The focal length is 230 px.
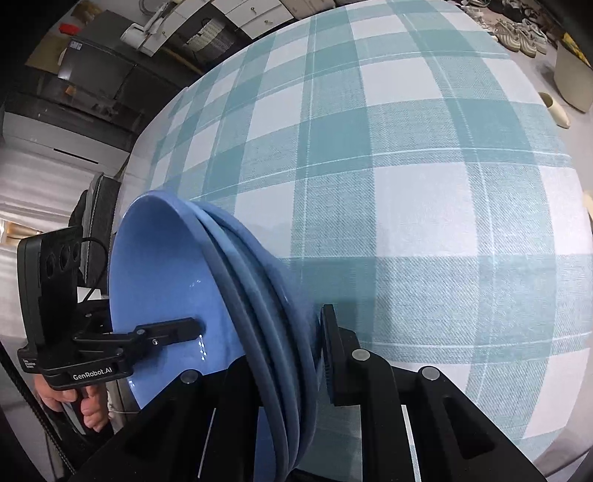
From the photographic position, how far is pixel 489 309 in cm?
10.8

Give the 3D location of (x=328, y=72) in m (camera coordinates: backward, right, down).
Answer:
(-0.225, 0.036, -0.210)

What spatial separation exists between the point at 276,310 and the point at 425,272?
11.5cm

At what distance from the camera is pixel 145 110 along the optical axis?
5.146 ft

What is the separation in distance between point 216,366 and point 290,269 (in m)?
0.10

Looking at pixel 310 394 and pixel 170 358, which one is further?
pixel 170 358

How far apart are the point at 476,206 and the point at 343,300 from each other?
0.411 ft

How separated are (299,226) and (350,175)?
0.205ft

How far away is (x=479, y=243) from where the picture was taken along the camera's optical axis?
0.399ft

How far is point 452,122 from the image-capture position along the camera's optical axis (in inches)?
5.64

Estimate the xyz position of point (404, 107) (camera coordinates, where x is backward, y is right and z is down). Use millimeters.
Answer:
(-169, 97, -126)

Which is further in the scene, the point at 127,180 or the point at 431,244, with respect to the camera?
the point at 127,180

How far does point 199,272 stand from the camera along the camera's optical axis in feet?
0.56

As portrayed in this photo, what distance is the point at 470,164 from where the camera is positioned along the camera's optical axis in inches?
5.20

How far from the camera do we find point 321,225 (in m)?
0.19

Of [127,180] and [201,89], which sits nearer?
[201,89]

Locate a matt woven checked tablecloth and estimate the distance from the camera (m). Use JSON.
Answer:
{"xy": [407, 166], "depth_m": 0.159}

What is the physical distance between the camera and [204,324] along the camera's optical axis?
168 millimetres
